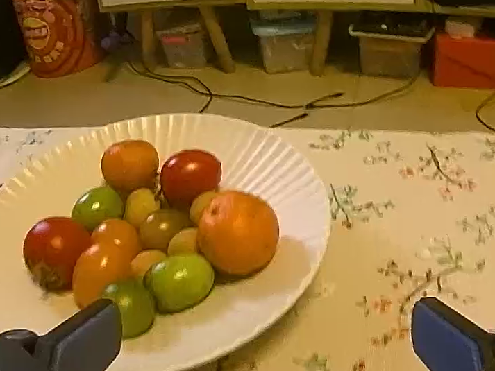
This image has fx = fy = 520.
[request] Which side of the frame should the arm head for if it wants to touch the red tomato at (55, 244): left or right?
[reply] Left.
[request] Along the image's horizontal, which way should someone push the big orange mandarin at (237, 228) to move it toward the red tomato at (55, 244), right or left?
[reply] Left.
